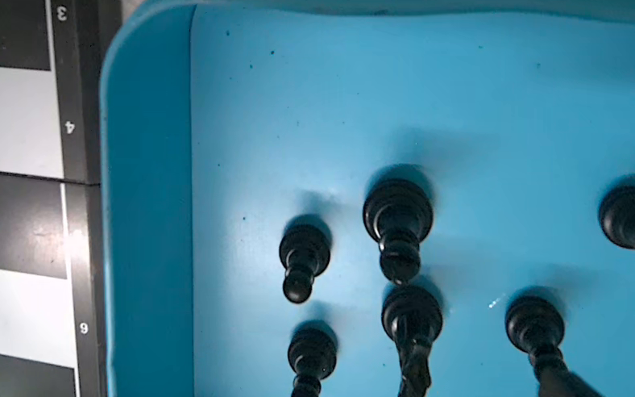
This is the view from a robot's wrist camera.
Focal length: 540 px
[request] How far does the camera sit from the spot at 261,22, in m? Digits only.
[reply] 0.149
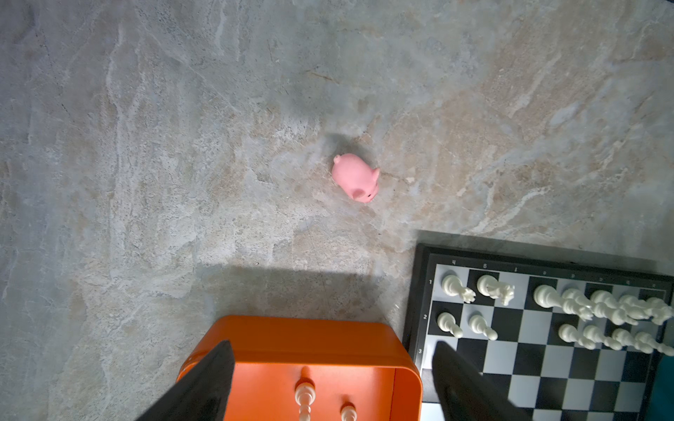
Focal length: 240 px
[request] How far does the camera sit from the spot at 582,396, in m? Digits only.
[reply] 0.247
